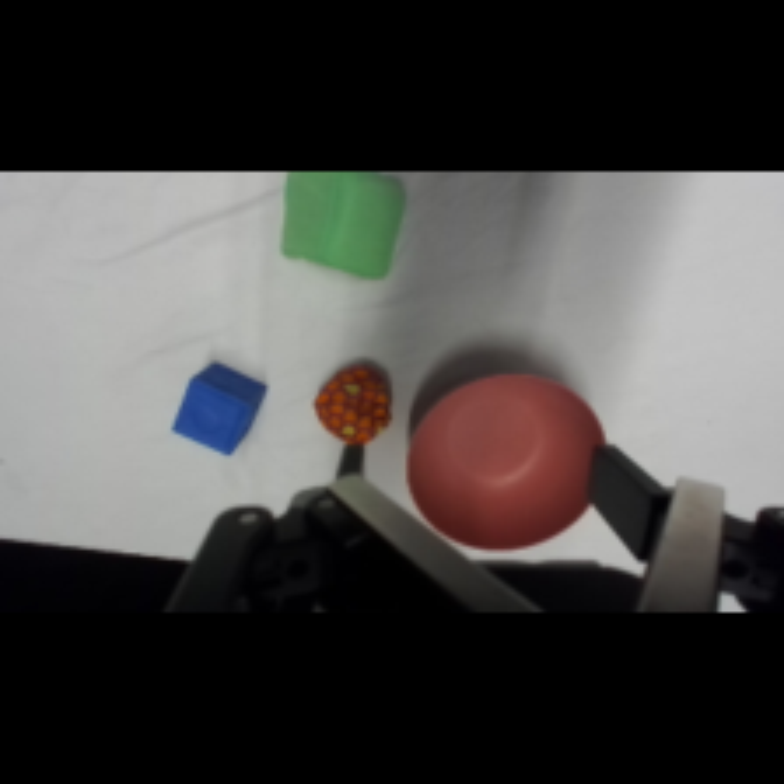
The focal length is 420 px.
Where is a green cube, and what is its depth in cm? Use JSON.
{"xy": [344, 222], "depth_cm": 32.5}
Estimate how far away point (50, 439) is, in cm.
43.9
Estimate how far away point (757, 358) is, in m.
0.405
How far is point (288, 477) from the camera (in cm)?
45.2
